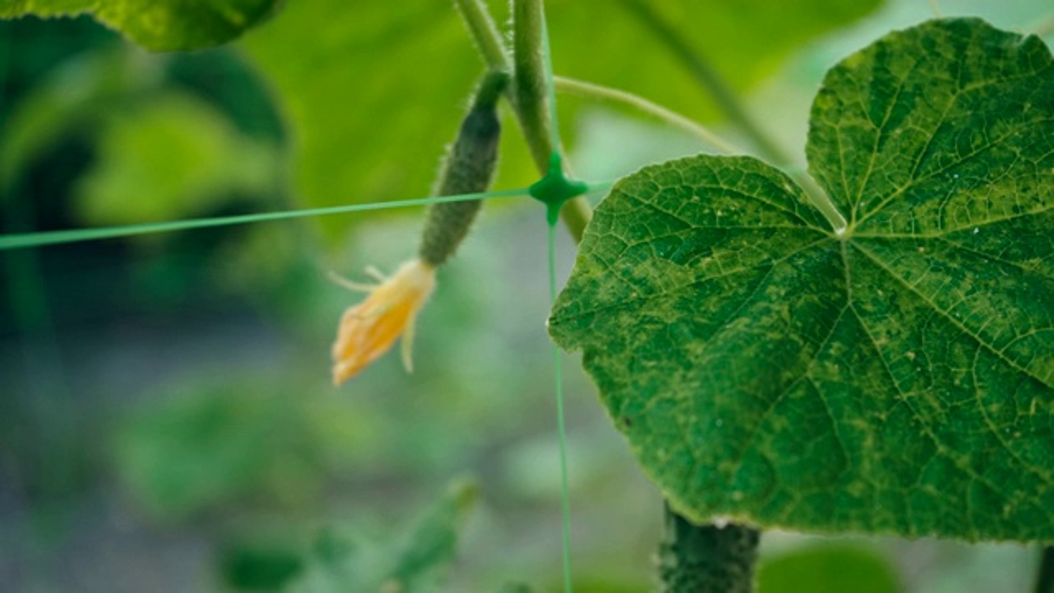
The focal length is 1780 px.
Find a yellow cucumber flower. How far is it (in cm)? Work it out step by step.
Position in the image: (382, 320)
Opposite edges: (333, 382), (430, 266)
Size in pixels = √((430 - 333)² + (382 - 266)²) = 151 px
Actual size ≈ 3.2 cm
Distance from the camera = focal length · actual size / size in pixels = 1780 · 3.2 / 151 = 37.7 cm
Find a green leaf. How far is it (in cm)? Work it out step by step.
Position in the image: (170, 163)
Opposite edges: (78, 182), (269, 145)
Size in pixels = √((269 - 78)² + (182 - 145)²) = 195 px
Actual size ≈ 10.9 cm
Distance from the camera = focal length · actual size / size in pixels = 1780 · 10.9 / 195 = 99.5 cm
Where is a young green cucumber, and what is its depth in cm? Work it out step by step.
Position in the image: (465, 173)
Opposite edges: (432, 266), (499, 73)
Size in pixels = √((499 - 432)² + (266 - 73)²) = 204 px
Actual size ≈ 4.0 cm
Distance from the camera = focal length · actual size / size in pixels = 1780 · 4.0 / 204 = 34.9 cm
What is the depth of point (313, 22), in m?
0.494
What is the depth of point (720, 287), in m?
0.314
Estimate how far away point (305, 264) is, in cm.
96.3
